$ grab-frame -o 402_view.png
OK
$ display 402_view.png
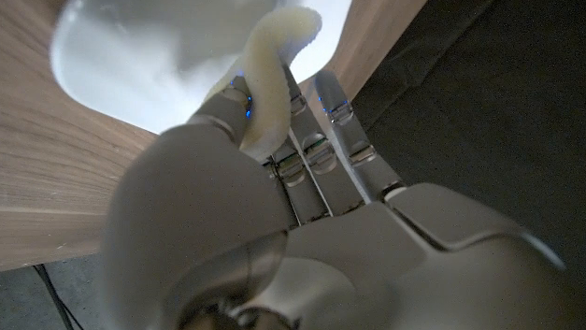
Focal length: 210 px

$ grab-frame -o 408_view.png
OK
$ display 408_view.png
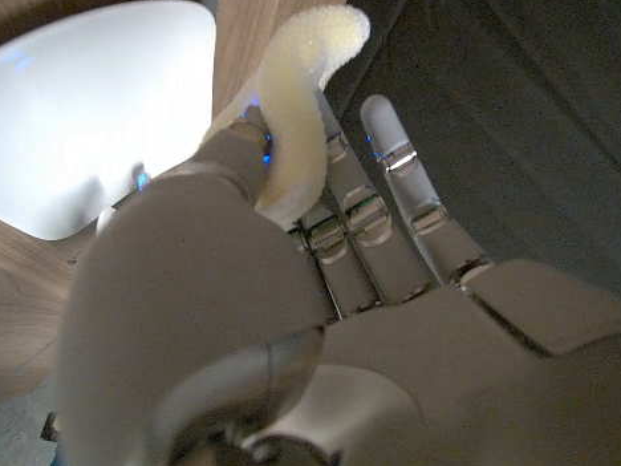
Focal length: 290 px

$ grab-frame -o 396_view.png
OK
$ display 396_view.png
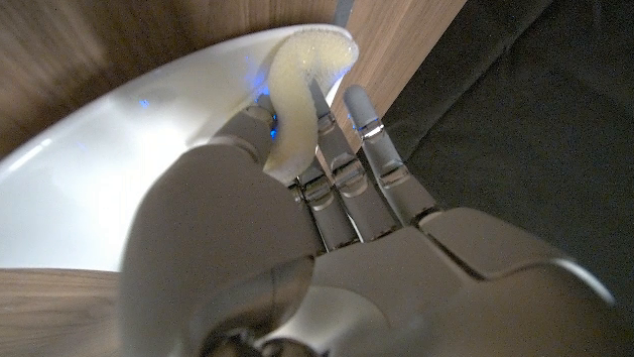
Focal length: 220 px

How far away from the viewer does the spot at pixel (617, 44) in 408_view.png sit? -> 30.7 cm.
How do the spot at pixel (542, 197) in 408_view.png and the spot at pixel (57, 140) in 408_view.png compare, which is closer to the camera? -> The spot at pixel (57, 140) in 408_view.png.
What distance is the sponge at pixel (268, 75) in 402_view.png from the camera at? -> 10.3 cm.
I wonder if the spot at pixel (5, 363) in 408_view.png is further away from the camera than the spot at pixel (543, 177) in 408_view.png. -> Yep.
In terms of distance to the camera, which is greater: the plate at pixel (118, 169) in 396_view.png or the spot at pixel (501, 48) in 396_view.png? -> The spot at pixel (501, 48) in 396_view.png.
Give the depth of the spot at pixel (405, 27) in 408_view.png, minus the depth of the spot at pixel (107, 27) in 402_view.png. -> 31.9 cm.
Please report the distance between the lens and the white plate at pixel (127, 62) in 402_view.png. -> 13.6 cm.
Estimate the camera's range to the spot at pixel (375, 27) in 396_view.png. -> 20.8 cm.
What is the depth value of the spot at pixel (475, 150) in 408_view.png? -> 47.2 cm.
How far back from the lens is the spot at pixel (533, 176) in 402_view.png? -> 42.1 cm.
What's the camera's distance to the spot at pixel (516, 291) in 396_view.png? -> 4.8 cm.
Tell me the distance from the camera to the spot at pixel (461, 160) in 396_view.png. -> 44.3 cm.
